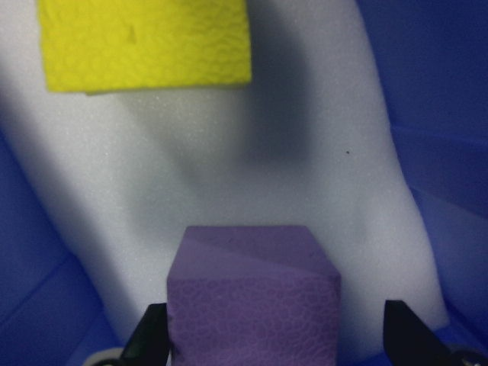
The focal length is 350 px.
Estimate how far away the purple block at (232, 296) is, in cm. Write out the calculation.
Actual span ≈ 6.0 cm
Edge pixels: (168, 296), (339, 296)
Span in pixels = 339 - 168 = 171 px
Distance from the camera = focal length * actual span / span in pixels = 350 * 6.0 / 171 = 12.3 cm
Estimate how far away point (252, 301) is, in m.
0.124
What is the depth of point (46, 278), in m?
0.155
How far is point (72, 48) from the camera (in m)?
0.100
